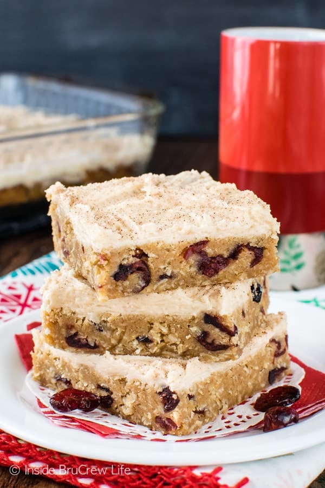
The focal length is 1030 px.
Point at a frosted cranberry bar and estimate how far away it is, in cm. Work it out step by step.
Pixel: (167, 378)
Endpoints: (37, 380), (286, 372)
Span in pixels = sqrt((286 - 37)**2 + (380 - 372)**2) = 249 px
True span ~ 8.8 cm
Distance from the camera = focal length * true span / span in pixels = 1030 * 8.8 / 249 = 36.4 cm
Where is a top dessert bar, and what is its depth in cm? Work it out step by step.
Pixel: (163, 233)
Endpoints: (52, 228), (277, 236)
Span in pixels = sqrt((277 - 52)**2 + (236 - 228)**2) = 225 px
True span ~ 8.0 cm
Distance from the camera = focal length * true span / span in pixels = 1030 * 8.0 / 225 = 36.6 cm
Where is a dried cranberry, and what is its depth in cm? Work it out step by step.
Pixel: (74, 400)
Endpoints: (50, 400), (99, 400)
Span in pixels = 99 - 50 = 49 px
True span ~ 1.7 cm
Distance from the camera = focal length * true span / span in pixels = 1030 * 1.7 / 49 = 35.7 cm
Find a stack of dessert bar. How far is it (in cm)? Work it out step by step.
Pixel: (161, 298)
Endpoints: (135, 179), (189, 432)
Span in pixels = sqrt((189 - 135)**2 + (432 - 179)**2) = 259 px
True span ~ 9.2 cm
Distance from the camera = focal length * true span / span in pixels = 1030 * 9.2 / 259 = 36.6 cm
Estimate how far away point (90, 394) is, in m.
0.368
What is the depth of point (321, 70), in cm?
46.6
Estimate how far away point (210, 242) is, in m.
0.364
